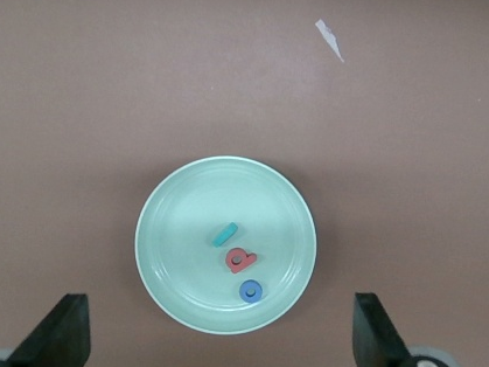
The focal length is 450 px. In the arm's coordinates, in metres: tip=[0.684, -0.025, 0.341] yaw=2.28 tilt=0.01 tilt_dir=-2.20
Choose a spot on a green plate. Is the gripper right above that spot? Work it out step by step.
Green plate: at (165, 233)
Where the gripper would land: (243, 166)
Offset right in the picture: about -0.089 m
Offset up in the picture: about -0.075 m
Picture right, in the arm's axes = (cos(yaw), sin(yaw)) = (cos(2.28), sin(2.28)) = (-0.651, 0.759)
Picture up, in the arm's axes = (-sin(yaw), cos(yaw)) = (-0.759, -0.651)
Move = offset right * picture right + offset up * picture up = -0.089 * (-0.651, 0.759) + (-0.075) * (-0.759, -0.651) = (0.115, -0.019) m
New position = tip + move = (0.684, -0.025) + (0.115, -0.019) = (0.799, -0.044) m
Distance to move = sqrt(0.115^2 + (-0.019)^2) = 0.117 m
Lined up (within 0.02 m)? 0.117 >= 0.02, so no
